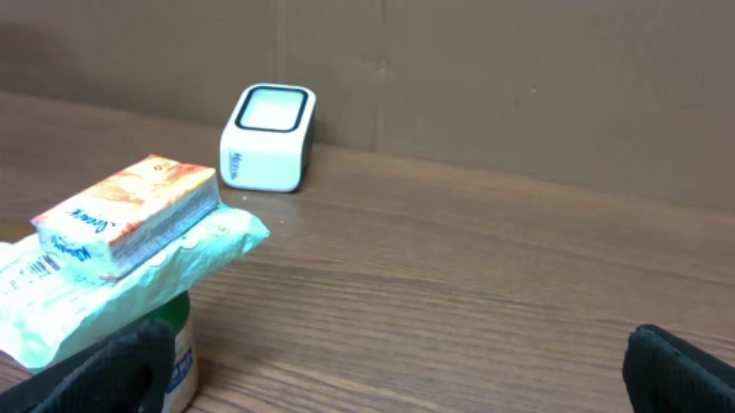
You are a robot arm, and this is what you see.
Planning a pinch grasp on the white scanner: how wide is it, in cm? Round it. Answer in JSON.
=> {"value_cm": 9}
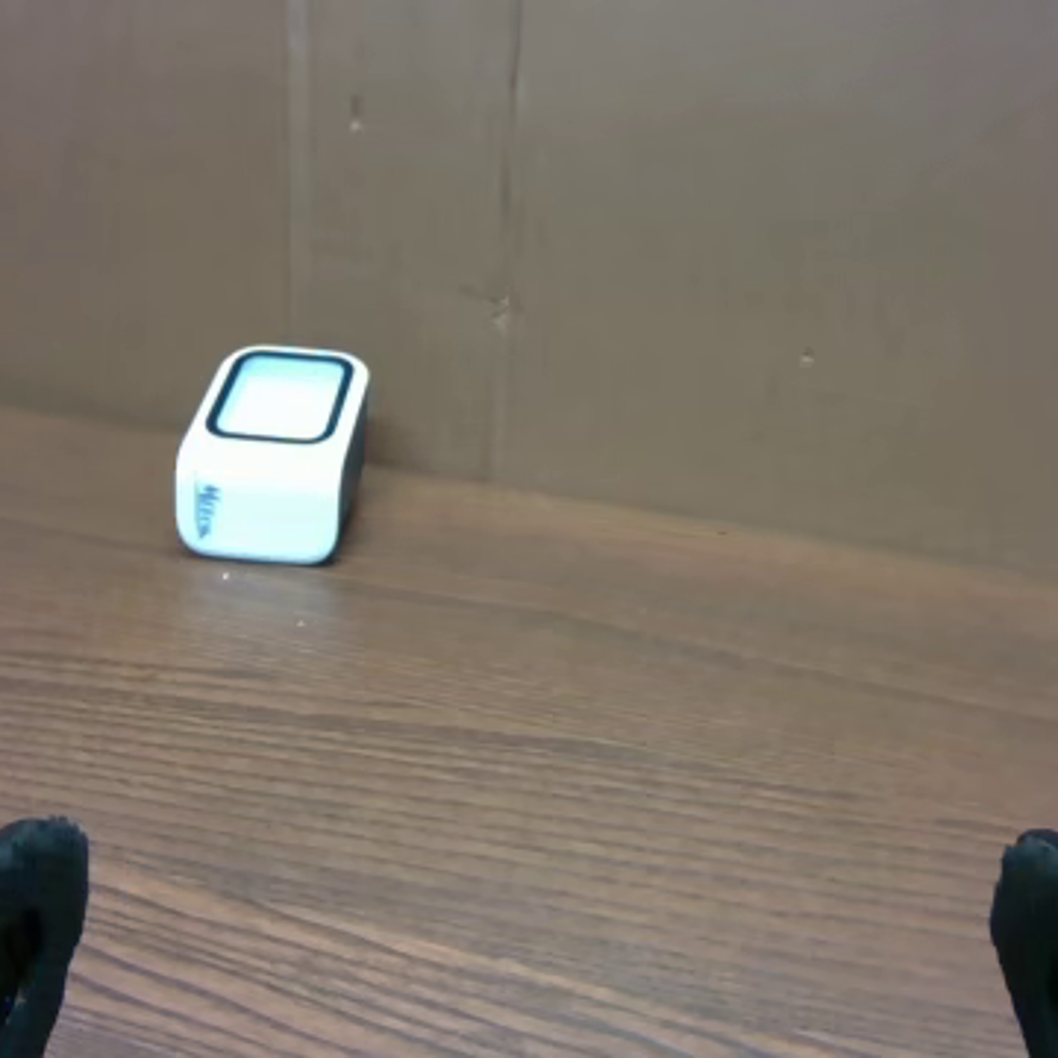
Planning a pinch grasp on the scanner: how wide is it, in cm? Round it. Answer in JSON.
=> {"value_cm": 9}
